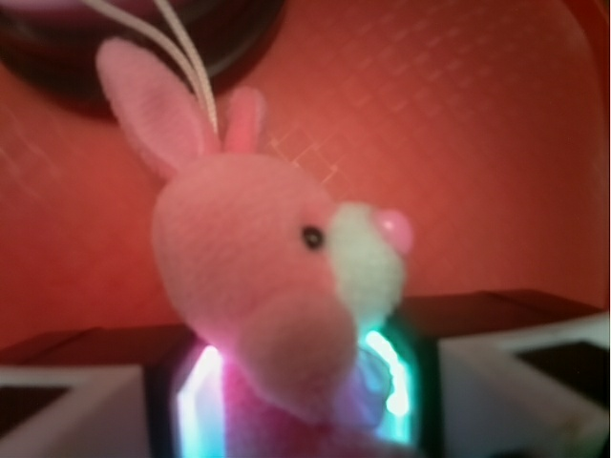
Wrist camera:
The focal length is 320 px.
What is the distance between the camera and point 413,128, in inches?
Roughly 4.0 inches.

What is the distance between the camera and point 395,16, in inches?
Roughly 3.9 inches.

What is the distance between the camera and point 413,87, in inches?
Roughly 4.0 inches.

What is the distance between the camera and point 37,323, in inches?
Roughly 3.3 inches.

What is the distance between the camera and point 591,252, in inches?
Roughly 4.4 inches.

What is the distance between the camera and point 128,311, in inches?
Roughly 3.4 inches.

